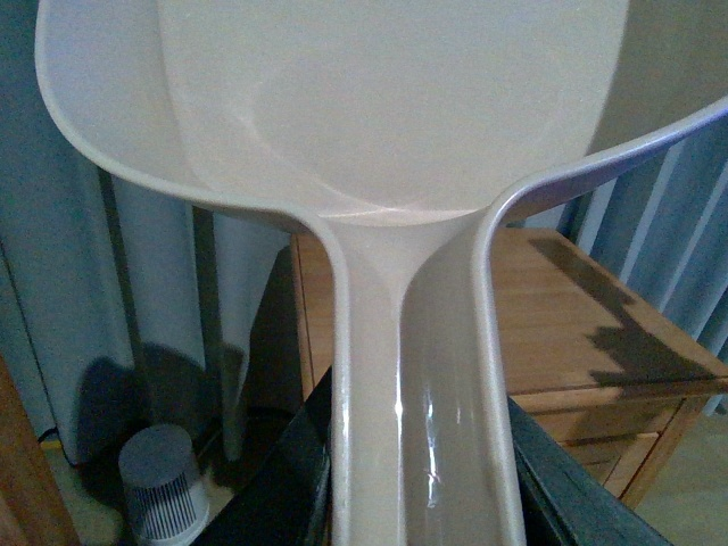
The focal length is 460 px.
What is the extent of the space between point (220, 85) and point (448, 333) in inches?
6.02

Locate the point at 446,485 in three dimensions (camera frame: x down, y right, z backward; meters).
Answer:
(0.034, 0.014, -0.074)

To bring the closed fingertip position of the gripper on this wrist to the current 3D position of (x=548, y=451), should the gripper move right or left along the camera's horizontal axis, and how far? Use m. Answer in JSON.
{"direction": "right", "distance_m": 0.021}

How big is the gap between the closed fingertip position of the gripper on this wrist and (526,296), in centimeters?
57.9

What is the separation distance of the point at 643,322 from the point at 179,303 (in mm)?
694

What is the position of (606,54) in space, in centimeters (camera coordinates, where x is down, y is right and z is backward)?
(-7.9, 8.5, -15.7)

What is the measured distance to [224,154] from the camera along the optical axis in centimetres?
17.3

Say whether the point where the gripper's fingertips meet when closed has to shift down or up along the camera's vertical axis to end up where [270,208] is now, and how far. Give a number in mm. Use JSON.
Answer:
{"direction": "up", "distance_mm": 35}

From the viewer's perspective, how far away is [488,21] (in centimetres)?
16.5

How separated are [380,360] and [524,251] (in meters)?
0.739

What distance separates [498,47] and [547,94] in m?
0.025

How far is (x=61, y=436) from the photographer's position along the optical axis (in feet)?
2.612

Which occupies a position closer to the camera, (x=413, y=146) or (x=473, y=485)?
(x=473, y=485)

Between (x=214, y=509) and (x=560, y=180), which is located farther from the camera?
(x=214, y=509)

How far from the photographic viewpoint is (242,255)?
736mm

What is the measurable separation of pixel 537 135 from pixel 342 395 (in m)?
0.126

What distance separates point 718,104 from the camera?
0.265 ft

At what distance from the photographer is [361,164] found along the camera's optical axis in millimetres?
167

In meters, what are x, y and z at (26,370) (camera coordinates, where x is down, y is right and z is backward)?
(0.150, -0.556, -0.743)

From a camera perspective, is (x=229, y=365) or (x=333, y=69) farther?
(x=229, y=365)

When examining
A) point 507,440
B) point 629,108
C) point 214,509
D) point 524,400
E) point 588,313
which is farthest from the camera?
point 214,509

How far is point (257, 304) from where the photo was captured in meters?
0.811

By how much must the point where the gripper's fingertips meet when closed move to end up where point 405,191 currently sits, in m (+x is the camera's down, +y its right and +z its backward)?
(-0.053, 0.006, -0.060)

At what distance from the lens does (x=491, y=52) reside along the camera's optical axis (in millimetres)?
164

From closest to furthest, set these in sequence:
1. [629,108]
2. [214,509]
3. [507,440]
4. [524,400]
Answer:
[507,440] → [629,108] → [524,400] → [214,509]

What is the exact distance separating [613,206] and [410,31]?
83.1 cm

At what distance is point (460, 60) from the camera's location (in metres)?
0.166
